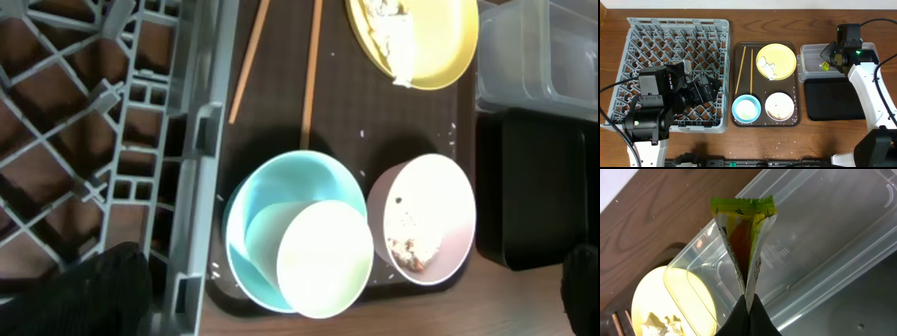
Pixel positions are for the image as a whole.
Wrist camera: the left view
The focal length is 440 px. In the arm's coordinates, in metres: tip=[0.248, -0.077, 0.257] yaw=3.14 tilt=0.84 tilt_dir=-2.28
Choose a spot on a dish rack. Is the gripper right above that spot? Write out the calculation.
Dish rack: pixel (38, 73)
Going straight down, the gripper lands at: (133, 204)
Offset right in the image: about -0.061 m
Offset up in the image: about 0.084 m
Image right, in the arm's axes = (cos(yaw), sin(yaw)) = (cos(3.14), sin(3.14)) = (-1.000, 0.002)
Image up, in the arm's axes = (-sin(yaw), cos(yaw)) = (-0.002, -1.000)
Move = offset right * image right + offset up * image up = -0.061 * (-1.000, 0.002) + 0.084 * (-0.002, -1.000) = (0.061, -0.084) m
Target = tip + move = (0.248, -0.077) + (0.061, -0.084) = (0.309, -0.161) m
Distance to move = sqrt(0.061^2 + (-0.084)^2) = 0.104 m
Lined up (within 0.02 m)? 0.104 >= 0.02, so no
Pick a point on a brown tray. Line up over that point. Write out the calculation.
Brown tray: pixel (456, 127)
Going straight down, the gripper lands at: (133, 204)
Offset right in the image: about 0.334 m
Offset up in the image: about 0.079 m
Image right, in the arm's axes = (cos(yaw), sin(yaw)) = (cos(3.14), sin(3.14)) = (-1.000, 0.002)
Image up, in the arm's axes = (-sin(yaw), cos(yaw)) = (-0.002, -1.000)
Move = offset right * image right + offset up * image up = 0.334 * (-1.000, 0.002) + 0.079 * (-0.002, -1.000) = (-0.334, -0.078) m
Target = tip + move = (0.248, -0.077) + (-0.334, -0.078) = (-0.086, -0.155) m
Distance to move = sqrt((-0.334)^2 + (-0.078)^2) = 0.343 m
Already lined up (within 0.02 m)? 0.343 >= 0.02, so no
